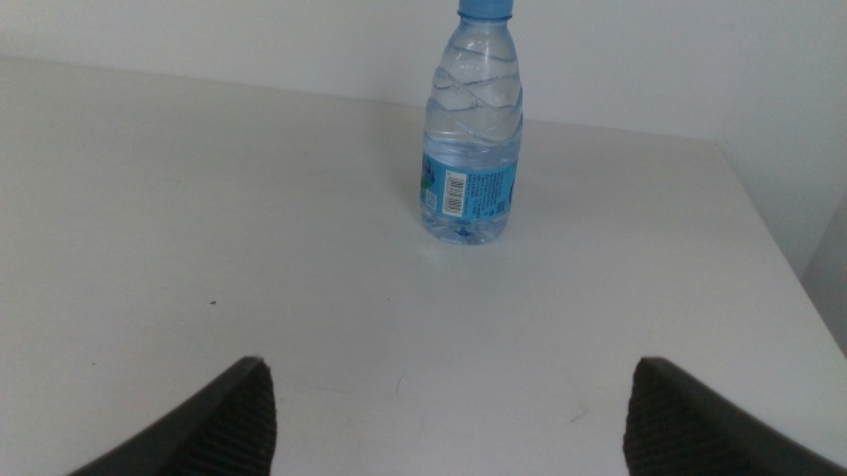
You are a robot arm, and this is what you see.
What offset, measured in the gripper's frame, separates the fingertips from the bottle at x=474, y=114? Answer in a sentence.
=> I can touch the bottle at x=474, y=114 with my fingertips by moving 0.02 m to the right, 0.01 m up and 0.28 m forward.
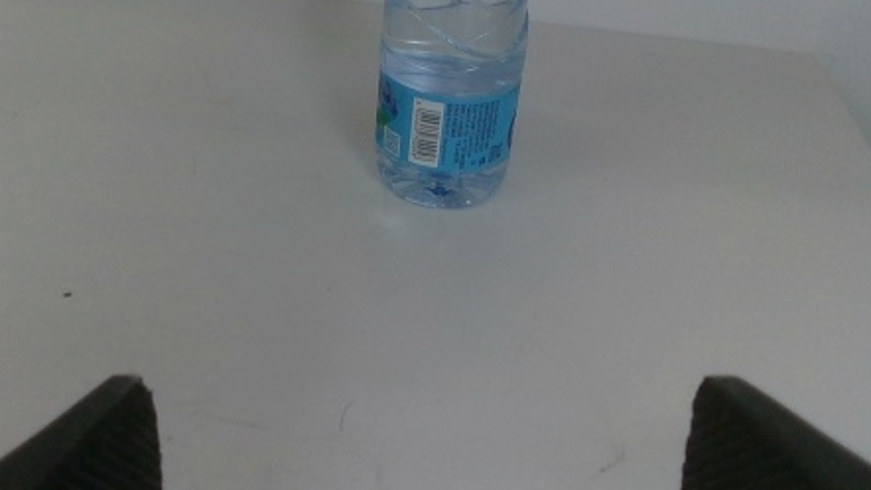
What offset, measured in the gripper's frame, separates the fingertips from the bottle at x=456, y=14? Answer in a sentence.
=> I can touch the bottle at x=456, y=14 with my fingertips by moving 0.02 m to the right, 0.01 m up and 0.28 m forward.
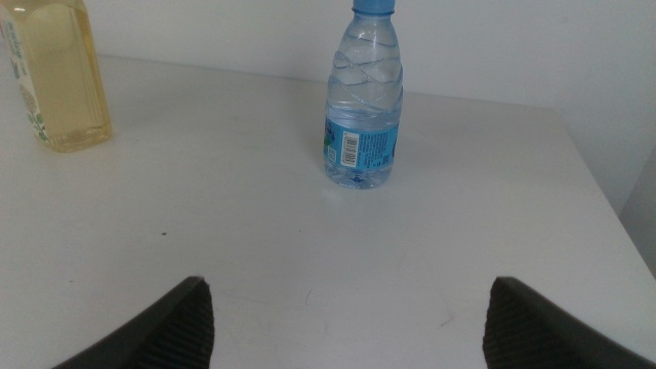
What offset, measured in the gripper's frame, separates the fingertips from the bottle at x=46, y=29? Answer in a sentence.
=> I can touch the bottle at x=46, y=29 with my fingertips by moving 0.24 m to the left, 0.06 m up and 0.30 m forward.
